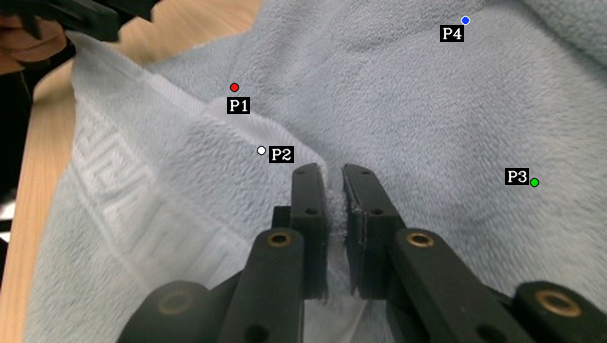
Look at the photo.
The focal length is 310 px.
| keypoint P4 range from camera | 188 millimeters |
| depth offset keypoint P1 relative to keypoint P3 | 112 millimeters |
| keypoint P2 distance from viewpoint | 170 millimeters |
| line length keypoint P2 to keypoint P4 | 147 millimeters |
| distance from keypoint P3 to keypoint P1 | 179 millimeters |
